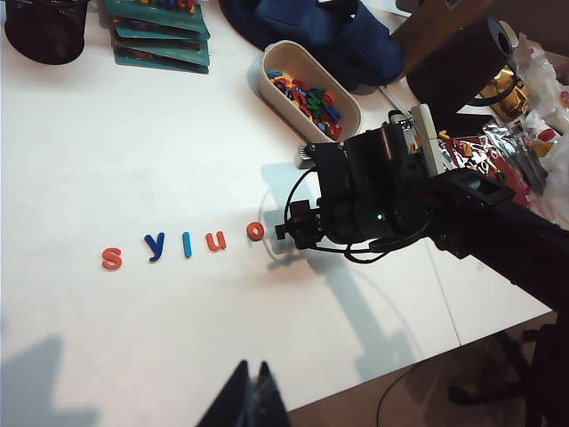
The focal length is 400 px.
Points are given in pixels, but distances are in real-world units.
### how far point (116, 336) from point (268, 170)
0.301 m

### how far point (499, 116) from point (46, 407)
1.055 m

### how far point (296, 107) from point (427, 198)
0.314 m

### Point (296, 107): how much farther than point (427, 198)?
0.252 m

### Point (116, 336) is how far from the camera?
0.428 m

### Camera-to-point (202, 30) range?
0.578 m

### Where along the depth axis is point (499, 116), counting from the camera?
1.001 m

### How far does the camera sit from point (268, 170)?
0.601 m

